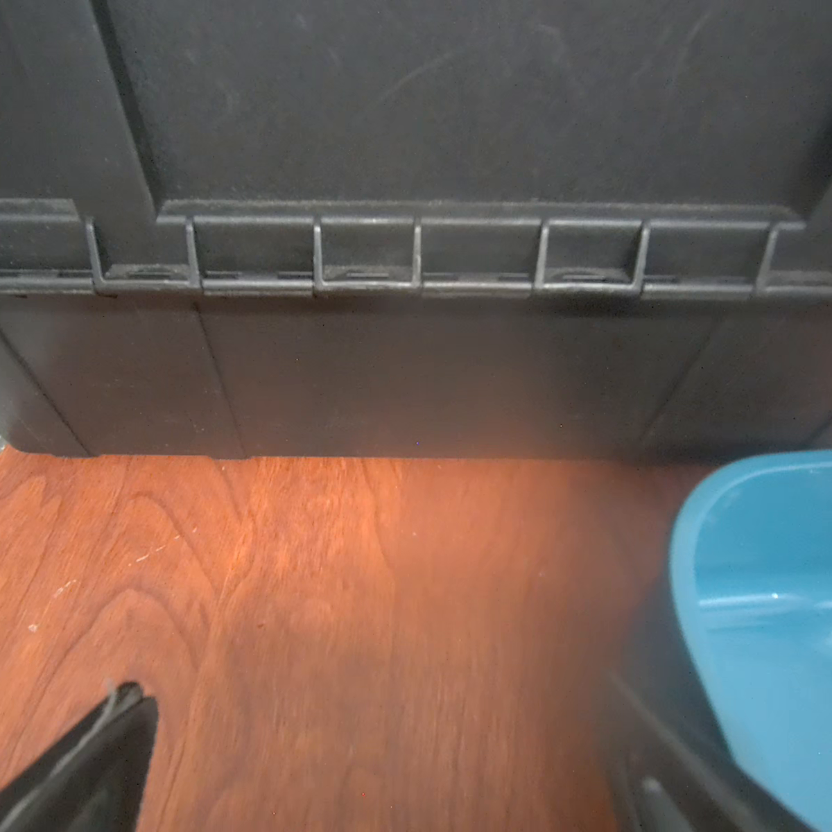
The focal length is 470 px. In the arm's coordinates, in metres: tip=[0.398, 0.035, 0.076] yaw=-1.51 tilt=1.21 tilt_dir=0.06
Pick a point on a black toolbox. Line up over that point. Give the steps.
Black toolbox: pixel (655, 229)
Spot straight below the gripper: (384, 751)
Error right in the image: about 0.069 m
Error up in the image: about 0.084 m
Image right, in the arm's axes = (cos(yaw), sin(yaw)) = (cos(-1.51), sin(-1.51)) = (0.061, -0.998)
Image up, in the arm's axes = (-sin(yaw), cos(yaw)) = (0.998, 0.061)
Move = error right * image right + error up * image up = 0.069 * (0.061, -0.998) + 0.084 * (0.998, 0.061) = (0.088, -0.064) m
New position = tip + move = (0.398, 0.035) + (0.088, -0.064) = (0.486, -0.029) m
Distance to move = sqrt(0.088^2 + (-0.064)^2) = 0.109 m
Lined up before the move (within 0.02 m)? 0.109 >= 0.02, so no
